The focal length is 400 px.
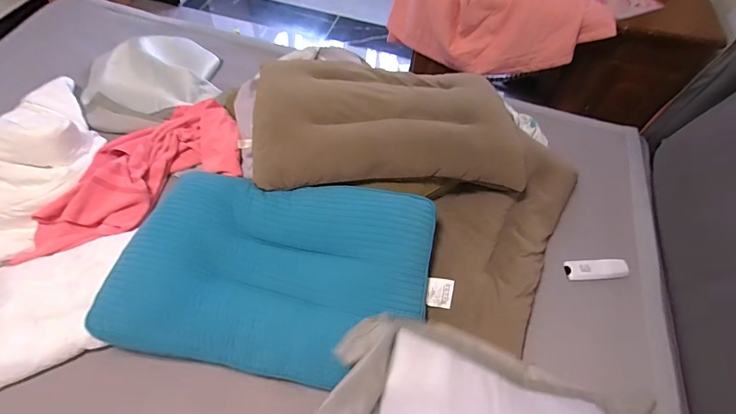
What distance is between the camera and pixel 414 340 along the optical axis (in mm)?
760

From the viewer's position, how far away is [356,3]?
2.464 meters

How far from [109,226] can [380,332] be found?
70.5 cm

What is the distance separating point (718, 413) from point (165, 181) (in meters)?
1.329

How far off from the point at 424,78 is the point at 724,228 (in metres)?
0.757

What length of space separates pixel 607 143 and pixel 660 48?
0.493 m

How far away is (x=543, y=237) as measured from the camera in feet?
3.379

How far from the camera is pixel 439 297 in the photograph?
0.845 meters

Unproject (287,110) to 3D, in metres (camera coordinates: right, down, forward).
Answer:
(-0.186, -0.223, 0.919)

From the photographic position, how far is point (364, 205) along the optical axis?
851 millimetres

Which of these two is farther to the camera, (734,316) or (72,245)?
(72,245)

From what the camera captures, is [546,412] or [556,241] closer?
[546,412]

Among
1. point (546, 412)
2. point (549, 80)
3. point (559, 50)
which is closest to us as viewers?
point (546, 412)

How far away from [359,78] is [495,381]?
2.505ft

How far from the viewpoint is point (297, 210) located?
0.845 m

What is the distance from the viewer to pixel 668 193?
3.581ft

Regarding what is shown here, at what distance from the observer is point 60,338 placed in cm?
80.2

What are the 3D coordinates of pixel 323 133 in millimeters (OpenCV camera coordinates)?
(-98, -161, 875)

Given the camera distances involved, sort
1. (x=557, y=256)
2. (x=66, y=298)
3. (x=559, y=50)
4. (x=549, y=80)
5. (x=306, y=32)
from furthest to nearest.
(x=306, y=32), (x=549, y=80), (x=559, y=50), (x=557, y=256), (x=66, y=298)

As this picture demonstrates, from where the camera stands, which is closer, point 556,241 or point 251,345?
point 251,345

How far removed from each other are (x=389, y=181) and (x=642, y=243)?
70.6 cm

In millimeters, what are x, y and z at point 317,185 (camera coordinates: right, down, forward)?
(-112, -48, 885)

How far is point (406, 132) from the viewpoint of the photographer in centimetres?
85.6
